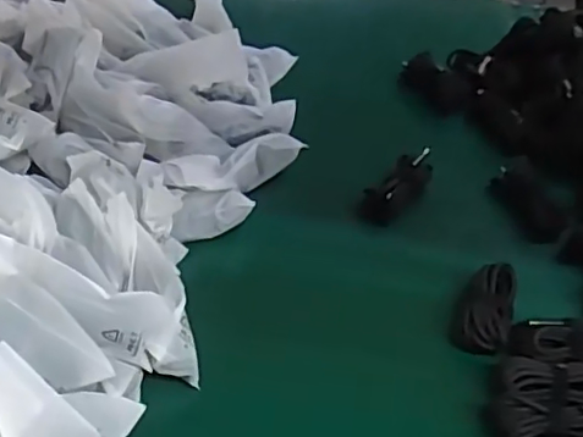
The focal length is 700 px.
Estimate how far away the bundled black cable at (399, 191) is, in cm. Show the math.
Edges: (359, 216), (431, 149)
Actual span ≈ 8.8 cm
Span in pixels = √((431 - 359)² + (216 - 149)²) = 98 px
Depth = focal length · actual span / span in pixels = 700 · 8.8 / 98 = 62.9 cm
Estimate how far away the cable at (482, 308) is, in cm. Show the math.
Edges: (501, 262), (471, 353)
Actual span ≈ 7.3 cm
Span in pixels = √((501 - 471)² + (353 - 262)²) = 96 px
Depth = focal length · actual span / span in pixels = 700 · 7.3 / 96 = 53.2 cm
